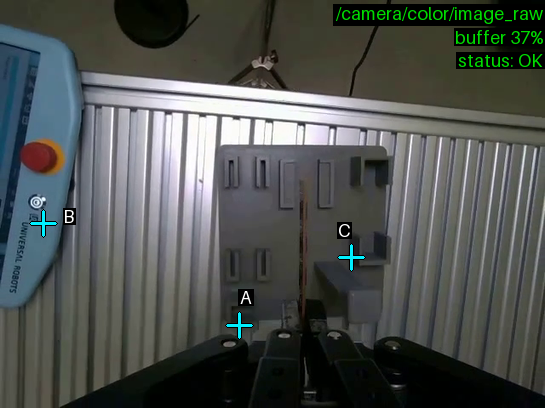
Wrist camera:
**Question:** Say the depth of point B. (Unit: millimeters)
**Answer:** ~355 millimetres.

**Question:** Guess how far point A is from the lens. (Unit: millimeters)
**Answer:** ~383 millimetres.

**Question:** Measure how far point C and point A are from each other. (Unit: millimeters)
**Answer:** ~155 millimetres.

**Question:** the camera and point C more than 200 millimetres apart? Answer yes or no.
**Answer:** Yes.

